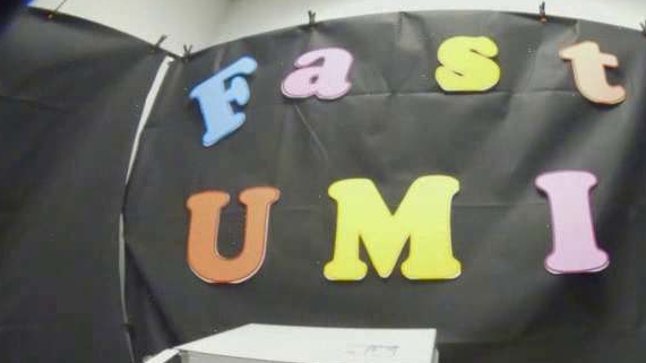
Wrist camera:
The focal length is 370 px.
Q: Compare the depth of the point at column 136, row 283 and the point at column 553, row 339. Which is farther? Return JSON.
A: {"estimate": "point at column 136, row 283"}
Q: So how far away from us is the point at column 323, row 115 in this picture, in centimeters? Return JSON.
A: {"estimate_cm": 112.1}
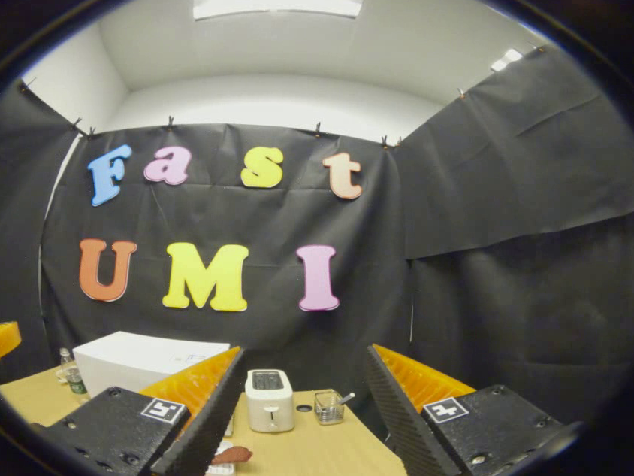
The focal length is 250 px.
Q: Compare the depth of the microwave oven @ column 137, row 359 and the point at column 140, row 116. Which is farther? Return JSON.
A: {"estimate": "point at column 140, row 116"}
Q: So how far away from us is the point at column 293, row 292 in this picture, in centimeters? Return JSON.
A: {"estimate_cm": 97.7}
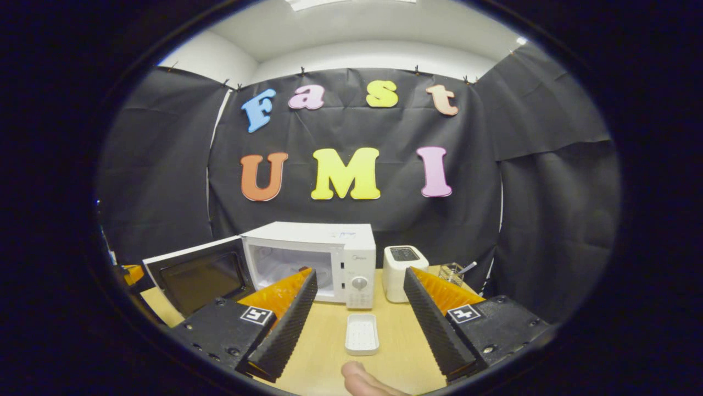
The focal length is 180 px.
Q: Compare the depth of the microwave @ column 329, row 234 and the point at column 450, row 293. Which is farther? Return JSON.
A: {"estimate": "microwave @ column 329, row 234"}
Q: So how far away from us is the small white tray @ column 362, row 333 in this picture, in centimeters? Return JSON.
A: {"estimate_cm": 33.0}
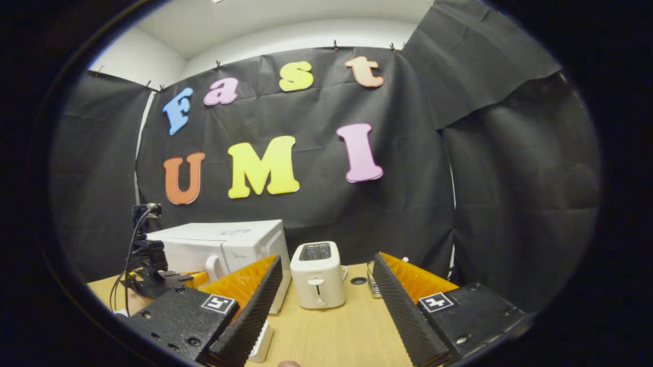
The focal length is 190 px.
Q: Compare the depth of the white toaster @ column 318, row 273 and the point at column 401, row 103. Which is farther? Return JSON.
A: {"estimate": "point at column 401, row 103"}
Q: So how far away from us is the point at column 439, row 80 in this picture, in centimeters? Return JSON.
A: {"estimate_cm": 66.7}
